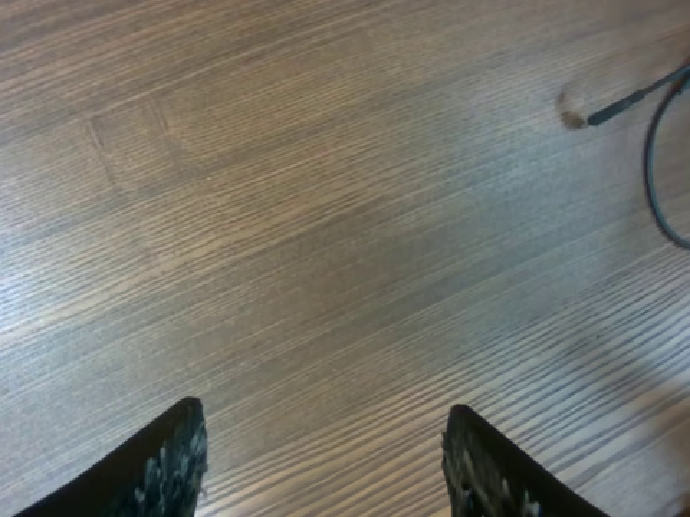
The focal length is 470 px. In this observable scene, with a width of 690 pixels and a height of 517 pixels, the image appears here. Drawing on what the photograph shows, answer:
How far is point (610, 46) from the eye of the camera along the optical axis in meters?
0.341

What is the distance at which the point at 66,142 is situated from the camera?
0.815 feet

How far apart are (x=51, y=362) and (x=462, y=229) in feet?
0.864

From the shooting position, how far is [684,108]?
365mm

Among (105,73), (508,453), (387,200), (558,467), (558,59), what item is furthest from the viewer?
(558,467)

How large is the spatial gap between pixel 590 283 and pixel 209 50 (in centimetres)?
30.8

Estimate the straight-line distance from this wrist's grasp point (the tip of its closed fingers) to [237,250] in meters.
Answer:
0.197

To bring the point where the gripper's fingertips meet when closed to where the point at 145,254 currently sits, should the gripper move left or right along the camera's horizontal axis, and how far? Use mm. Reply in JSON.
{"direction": "left", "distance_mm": 111}

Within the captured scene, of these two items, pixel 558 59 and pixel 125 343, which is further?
pixel 558 59

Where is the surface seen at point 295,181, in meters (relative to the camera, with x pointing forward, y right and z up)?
(0.285, -0.031, 0.047)

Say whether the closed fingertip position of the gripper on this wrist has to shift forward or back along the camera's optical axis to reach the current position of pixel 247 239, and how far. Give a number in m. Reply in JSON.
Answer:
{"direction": "forward", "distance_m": 0.184}

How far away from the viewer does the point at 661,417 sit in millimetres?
382

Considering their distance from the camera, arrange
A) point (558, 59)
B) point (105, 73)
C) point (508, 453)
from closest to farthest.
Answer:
1. point (508, 453)
2. point (105, 73)
3. point (558, 59)

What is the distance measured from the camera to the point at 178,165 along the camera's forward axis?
0.871 ft

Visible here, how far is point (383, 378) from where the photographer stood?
12.22 inches

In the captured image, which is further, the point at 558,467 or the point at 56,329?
the point at 558,467

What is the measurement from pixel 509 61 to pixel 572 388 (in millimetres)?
243

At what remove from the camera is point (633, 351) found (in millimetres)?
368

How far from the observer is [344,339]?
0.987ft

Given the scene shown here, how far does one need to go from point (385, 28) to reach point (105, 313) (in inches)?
9.52

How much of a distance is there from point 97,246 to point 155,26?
0.127 m

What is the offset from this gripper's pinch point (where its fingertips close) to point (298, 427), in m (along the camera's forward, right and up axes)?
(0.201, -0.026, -0.074)

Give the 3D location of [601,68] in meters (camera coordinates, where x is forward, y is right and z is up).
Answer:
(0.341, 0.186, 0.138)

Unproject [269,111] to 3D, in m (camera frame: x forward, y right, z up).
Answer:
(0.277, -0.045, 0.088)

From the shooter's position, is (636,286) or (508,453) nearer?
(508,453)

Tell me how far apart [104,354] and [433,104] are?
253 mm

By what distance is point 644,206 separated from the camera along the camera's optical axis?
361 millimetres
